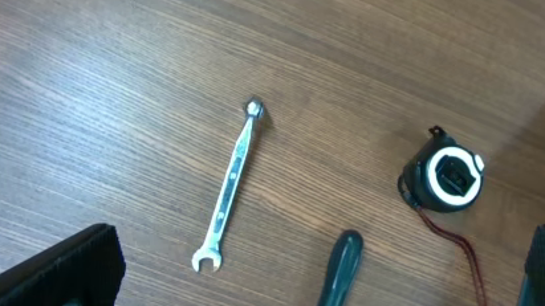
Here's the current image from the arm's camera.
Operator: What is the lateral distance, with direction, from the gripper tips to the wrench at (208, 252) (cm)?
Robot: Left 8.3cm
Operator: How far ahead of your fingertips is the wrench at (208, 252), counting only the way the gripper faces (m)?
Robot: 0.152m
